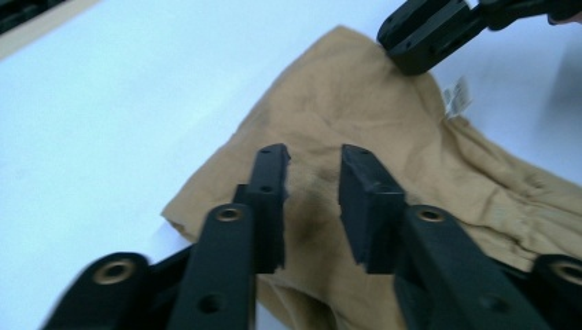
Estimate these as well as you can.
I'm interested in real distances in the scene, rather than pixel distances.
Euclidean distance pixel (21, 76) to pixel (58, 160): 5 inches
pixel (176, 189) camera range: 8 inches
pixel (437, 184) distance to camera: 7 inches
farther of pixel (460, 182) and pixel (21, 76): Pixel (21, 76)
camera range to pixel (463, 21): 6 inches
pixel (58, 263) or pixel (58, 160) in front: Pixel (58, 263)
